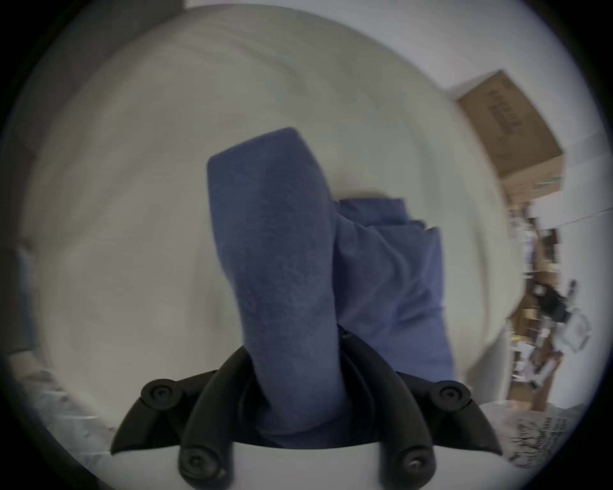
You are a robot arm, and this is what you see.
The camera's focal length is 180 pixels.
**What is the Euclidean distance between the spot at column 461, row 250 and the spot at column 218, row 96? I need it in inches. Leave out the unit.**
14.6

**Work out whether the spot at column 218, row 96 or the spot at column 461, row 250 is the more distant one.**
spot at column 461, row 250

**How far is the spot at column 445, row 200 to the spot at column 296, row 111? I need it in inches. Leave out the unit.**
9.2

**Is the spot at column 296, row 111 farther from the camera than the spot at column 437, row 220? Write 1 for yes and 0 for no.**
0

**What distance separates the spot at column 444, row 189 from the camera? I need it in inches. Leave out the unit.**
8.4

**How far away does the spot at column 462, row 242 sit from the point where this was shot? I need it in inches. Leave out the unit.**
8.3

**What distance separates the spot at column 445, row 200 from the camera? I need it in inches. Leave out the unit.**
8.3

